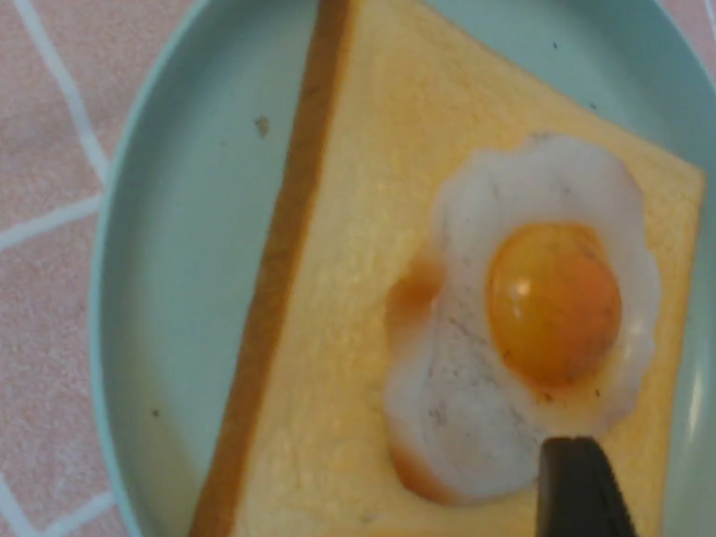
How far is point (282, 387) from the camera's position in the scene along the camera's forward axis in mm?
159

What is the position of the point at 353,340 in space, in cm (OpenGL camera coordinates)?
(-0.1, -1.4, -16.7)

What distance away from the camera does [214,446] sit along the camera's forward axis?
169 millimetres

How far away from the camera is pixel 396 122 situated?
178 millimetres

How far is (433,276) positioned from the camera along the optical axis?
171 mm

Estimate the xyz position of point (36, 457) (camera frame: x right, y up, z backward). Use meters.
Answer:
(-0.058, -0.034, -0.154)

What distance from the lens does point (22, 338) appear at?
0.508ft

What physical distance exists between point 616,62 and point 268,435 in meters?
0.15

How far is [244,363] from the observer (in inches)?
6.67

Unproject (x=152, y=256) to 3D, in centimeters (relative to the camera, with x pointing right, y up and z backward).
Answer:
(-4.0, 0.2, -16.5)

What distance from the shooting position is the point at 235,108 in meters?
0.18

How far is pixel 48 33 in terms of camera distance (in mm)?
165

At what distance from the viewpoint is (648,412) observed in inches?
8.12

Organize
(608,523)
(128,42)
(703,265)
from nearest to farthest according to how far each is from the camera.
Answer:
1. (608,523)
2. (128,42)
3. (703,265)

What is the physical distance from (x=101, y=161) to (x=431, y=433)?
0.08m

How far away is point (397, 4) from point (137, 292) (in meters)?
0.08

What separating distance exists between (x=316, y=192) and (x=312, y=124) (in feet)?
0.06

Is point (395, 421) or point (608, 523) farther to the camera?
point (395, 421)

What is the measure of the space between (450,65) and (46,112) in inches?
3.33

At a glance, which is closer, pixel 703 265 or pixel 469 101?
pixel 469 101

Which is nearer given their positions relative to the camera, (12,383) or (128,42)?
(12,383)

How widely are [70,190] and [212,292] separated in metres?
0.03

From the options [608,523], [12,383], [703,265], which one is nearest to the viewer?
[608,523]
